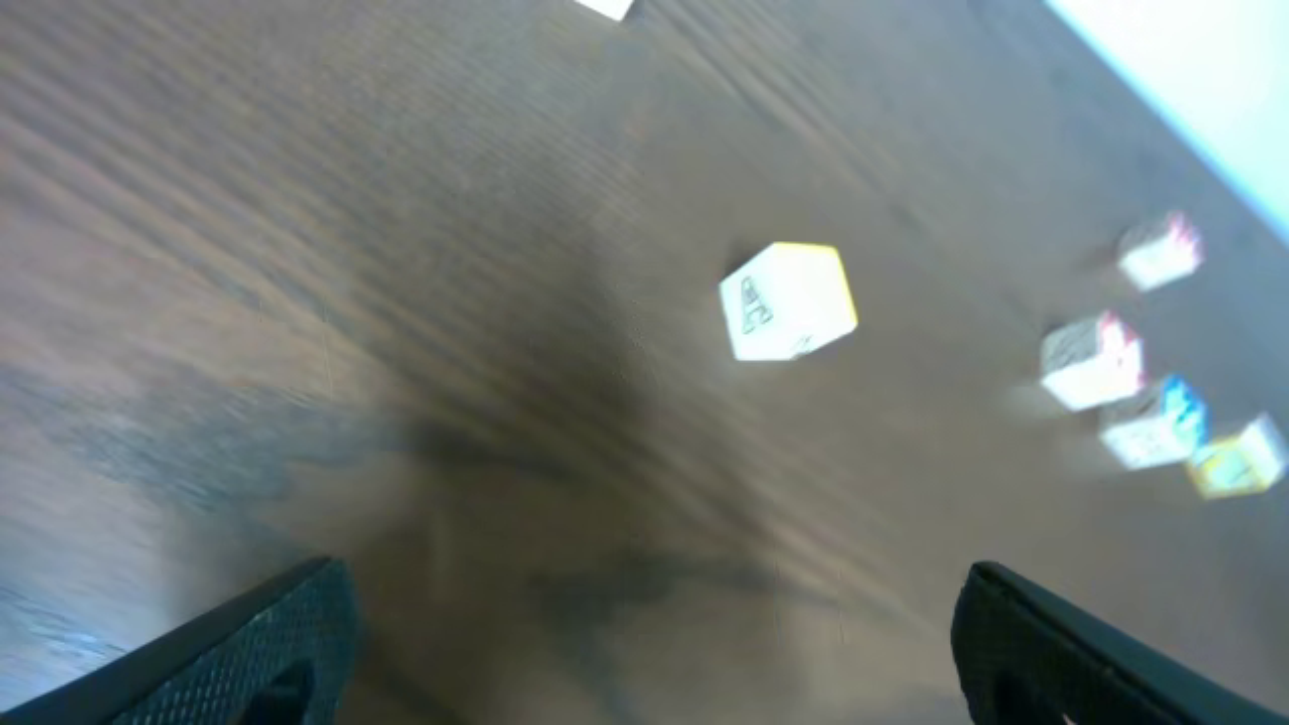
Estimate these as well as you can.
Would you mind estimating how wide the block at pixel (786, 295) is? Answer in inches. 1.7 inches.
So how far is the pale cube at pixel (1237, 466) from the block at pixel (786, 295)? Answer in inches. 12.5 inches.
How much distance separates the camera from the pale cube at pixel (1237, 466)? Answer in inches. 13.8 inches.
